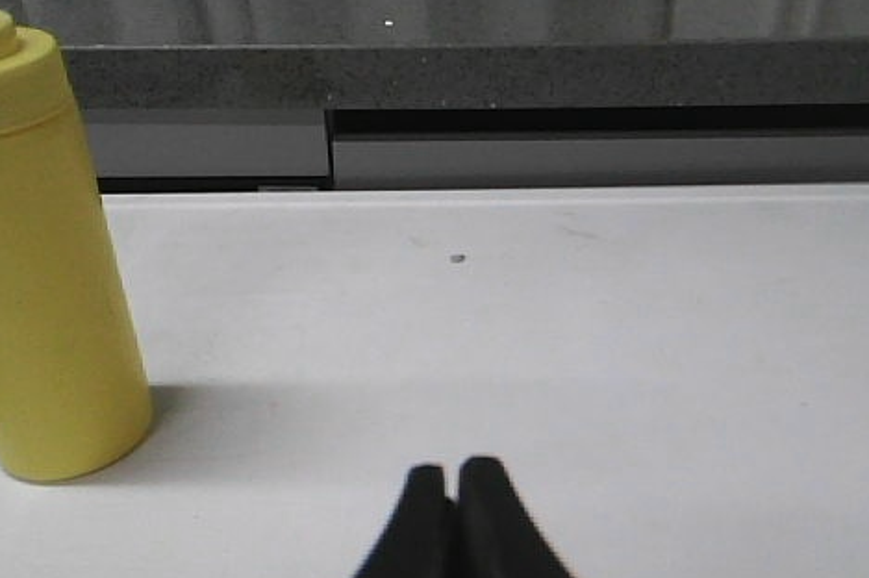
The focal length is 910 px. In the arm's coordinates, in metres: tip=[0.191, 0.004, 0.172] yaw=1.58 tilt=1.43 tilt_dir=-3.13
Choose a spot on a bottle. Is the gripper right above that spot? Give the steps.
Bottle: at (10, 239)
Where the gripper would land: below the image
Offset right in the image ≈ -0.150 m
Offset up in the image ≈ 0.184 m
Image right, in the arm's axes = (cos(yaw), sin(yaw)) = (cos(1.58), sin(1.58)) = (-0.009, 1.000)
Image up, in the arm's axes = (-sin(yaw), cos(yaw)) = (-1.000, -0.009)
Move = offset right × image right + offset up × image up = -0.150 × (-0.009, 1.000) + 0.184 × (-1.000, -0.009) = (-0.183, -0.152) m
Target = tip + move = (0.191, 0.004) + (-0.183, -0.152) = (0.008, -0.148) m
Length of the move = √((-0.183)² + (-0.152)²) = 0.238 m
Lined up (within 0.02 m)? 0.238 ≥ 0.02, so no
